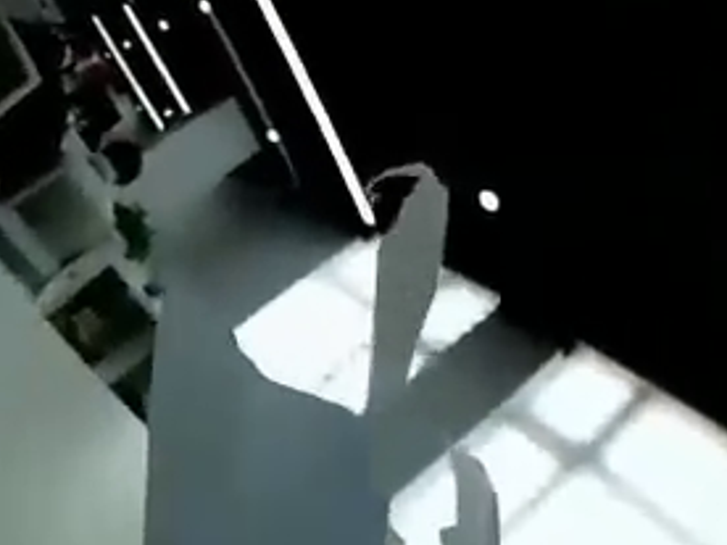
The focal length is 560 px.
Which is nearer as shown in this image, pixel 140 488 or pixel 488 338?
pixel 140 488

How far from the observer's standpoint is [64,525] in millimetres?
392

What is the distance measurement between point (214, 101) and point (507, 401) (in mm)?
4563

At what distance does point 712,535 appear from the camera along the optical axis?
2073 mm

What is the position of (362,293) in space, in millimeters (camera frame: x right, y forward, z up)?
(-9, 4532, -171)

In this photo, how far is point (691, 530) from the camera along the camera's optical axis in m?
2.143

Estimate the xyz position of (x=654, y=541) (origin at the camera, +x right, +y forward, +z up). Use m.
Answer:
(1.433, 2.179, -1.226)

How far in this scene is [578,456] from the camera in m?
2.715

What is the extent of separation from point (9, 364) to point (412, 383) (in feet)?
10.424

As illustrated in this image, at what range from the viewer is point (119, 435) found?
75.3 centimetres

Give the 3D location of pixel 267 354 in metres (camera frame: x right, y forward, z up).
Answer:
(-0.762, 4.334, -0.641)

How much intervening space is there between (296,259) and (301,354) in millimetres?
1395

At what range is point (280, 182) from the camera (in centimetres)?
648.6

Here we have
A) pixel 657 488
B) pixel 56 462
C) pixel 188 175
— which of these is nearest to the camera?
pixel 56 462

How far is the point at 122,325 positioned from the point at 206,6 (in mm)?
3231

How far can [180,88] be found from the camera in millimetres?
5851

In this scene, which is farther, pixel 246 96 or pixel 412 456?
pixel 246 96

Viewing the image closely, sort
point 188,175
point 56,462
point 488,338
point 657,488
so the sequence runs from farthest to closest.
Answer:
1. point 188,175
2. point 488,338
3. point 657,488
4. point 56,462

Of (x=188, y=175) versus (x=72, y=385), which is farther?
(x=188, y=175)

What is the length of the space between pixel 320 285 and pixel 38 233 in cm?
303.3

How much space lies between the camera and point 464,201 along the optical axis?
4163mm

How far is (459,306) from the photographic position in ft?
13.085

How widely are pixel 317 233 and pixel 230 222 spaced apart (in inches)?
52.27
